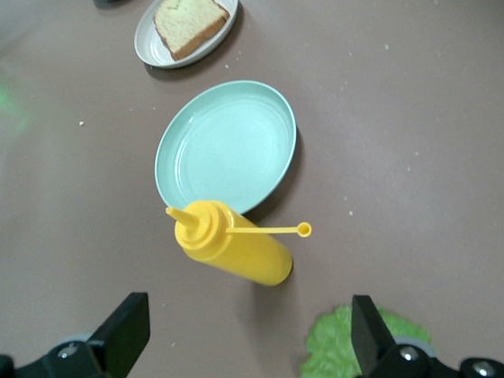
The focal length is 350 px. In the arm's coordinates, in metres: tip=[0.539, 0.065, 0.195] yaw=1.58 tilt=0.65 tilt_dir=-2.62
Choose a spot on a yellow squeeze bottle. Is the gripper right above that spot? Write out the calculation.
Yellow squeeze bottle: at (215, 237)
Spot straight below the gripper: (336, 320)
Error right in the image ≈ -0.052 m
Error up in the image ≈ 0.050 m
Image right, in the arm's axes = (cos(yaw), sin(yaw)) = (cos(1.58), sin(1.58)) = (-0.009, 1.000)
Image up, in the arm's axes = (-sin(yaw), cos(yaw)) = (-1.000, -0.009)
Move = error right × image right + error up × image up = -0.052 × (-0.009, 1.000) + 0.050 × (-1.000, -0.009) = (-0.050, -0.052) m
New position = tip + move = (0.539, 0.065) + (-0.050, -0.052) = (0.489, 0.013) m
Length of the move = √((-0.050)² + (-0.052)²) = 0.072 m
Lined up (within 0.02 m)? 0.072 ≥ 0.02, so no
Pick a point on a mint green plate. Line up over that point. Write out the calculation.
Mint green plate: at (225, 151)
Spot straight below the gripper: (336, 320)
Error right in the image ≈ -0.129 m
Error up in the image ≈ 0.211 m
Image right, in the arm's axes = (cos(yaw), sin(yaw)) = (cos(1.58), sin(1.58)) = (-0.009, 1.000)
Image up, in the arm's axes = (-sin(yaw), cos(yaw)) = (-1.000, -0.009)
Move = error right × image right + error up × image up = -0.129 × (-0.009, 1.000) + 0.211 × (-1.000, -0.009) = (-0.210, -0.131) m
New position = tip + move = (0.539, 0.065) + (-0.210, -0.131) = (0.329, -0.066) m
Length of the move = √((-0.210)² + (-0.131)²) = 0.248 m
Already lined up (within 0.02 m)? 0.248 ≥ 0.02, so no
